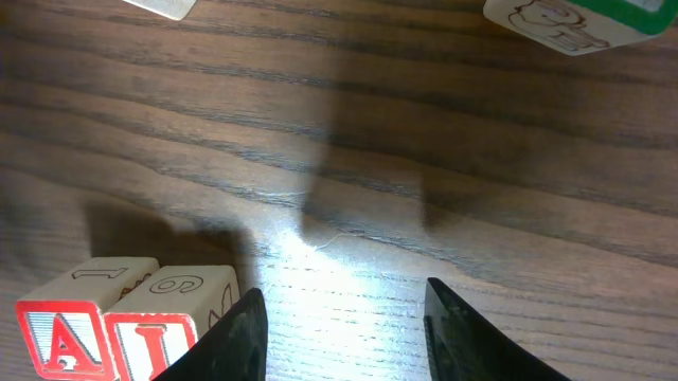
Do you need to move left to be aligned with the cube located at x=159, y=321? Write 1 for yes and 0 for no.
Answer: 1
